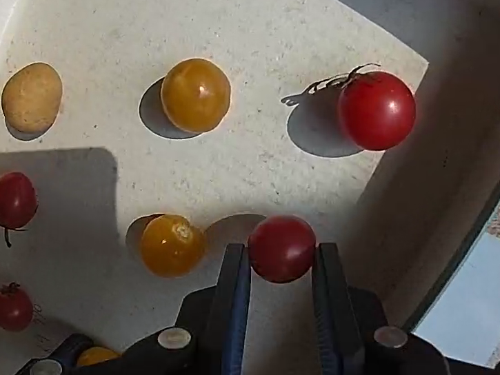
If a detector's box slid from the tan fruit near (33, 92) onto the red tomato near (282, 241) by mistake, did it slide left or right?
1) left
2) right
2
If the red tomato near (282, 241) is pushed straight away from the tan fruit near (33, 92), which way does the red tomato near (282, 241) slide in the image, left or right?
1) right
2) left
1
